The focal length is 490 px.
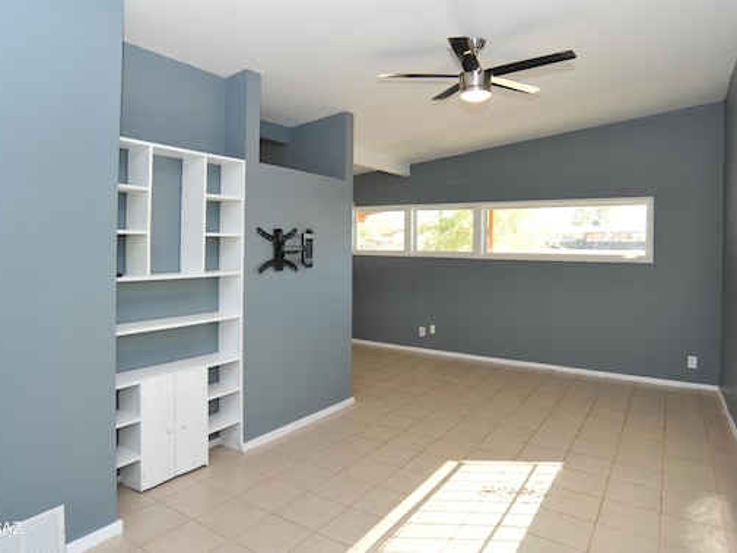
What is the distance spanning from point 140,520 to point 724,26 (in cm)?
464

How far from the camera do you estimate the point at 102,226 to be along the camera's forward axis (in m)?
2.36

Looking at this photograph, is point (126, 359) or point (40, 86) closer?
point (40, 86)

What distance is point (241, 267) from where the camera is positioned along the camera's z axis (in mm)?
3441

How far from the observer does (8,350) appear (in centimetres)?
206

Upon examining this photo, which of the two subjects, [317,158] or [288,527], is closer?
[288,527]

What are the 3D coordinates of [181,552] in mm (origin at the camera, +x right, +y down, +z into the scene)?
(-875, 1293, 2295)

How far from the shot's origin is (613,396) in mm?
4795

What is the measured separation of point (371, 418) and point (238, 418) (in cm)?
121

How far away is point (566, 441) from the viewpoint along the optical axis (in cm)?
367

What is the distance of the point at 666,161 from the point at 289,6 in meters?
4.36

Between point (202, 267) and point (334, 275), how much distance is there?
55.1 inches

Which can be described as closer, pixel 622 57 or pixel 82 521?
pixel 82 521

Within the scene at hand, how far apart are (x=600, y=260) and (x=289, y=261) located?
365 centimetres

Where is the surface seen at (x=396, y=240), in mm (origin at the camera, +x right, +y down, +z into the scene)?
(409, -535, 7103)

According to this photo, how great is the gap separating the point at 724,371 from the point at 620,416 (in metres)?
1.25

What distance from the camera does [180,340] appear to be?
11.0 ft

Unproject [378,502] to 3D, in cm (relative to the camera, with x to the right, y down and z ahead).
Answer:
(6, 129, 276)

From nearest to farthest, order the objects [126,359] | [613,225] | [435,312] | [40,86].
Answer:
1. [40,86]
2. [126,359]
3. [613,225]
4. [435,312]

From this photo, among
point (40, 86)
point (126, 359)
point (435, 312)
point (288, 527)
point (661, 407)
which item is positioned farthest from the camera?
point (435, 312)

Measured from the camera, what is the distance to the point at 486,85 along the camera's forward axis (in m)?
2.79

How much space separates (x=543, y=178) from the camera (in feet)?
19.0

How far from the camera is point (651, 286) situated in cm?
521
